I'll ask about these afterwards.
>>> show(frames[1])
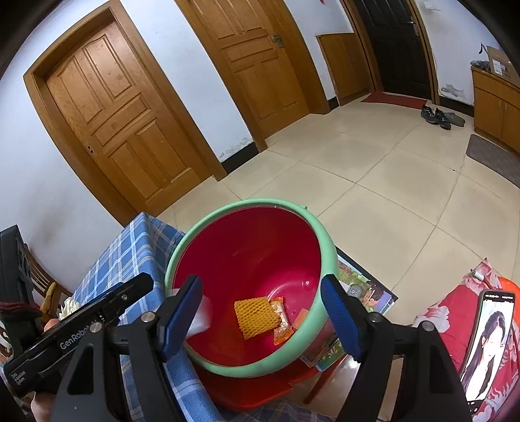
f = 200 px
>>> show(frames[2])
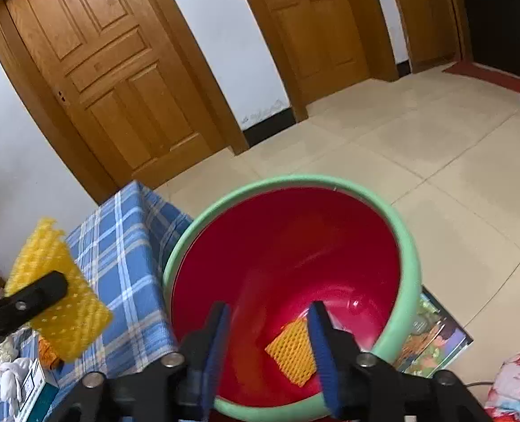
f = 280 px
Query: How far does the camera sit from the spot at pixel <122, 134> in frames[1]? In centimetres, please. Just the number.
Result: 122.4
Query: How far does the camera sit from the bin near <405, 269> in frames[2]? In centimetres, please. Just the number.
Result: 16.4
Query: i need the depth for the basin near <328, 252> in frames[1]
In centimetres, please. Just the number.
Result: 18.4
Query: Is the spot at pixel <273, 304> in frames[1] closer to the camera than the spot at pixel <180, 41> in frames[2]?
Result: Yes.
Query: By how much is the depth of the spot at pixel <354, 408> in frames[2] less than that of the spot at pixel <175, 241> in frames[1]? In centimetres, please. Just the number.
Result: 42.5
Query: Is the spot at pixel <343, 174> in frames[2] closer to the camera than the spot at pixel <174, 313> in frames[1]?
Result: No.
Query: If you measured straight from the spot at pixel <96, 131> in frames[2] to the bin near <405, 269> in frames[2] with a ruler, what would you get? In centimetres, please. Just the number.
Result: 181.7
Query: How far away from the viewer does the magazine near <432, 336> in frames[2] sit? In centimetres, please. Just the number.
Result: 32.4
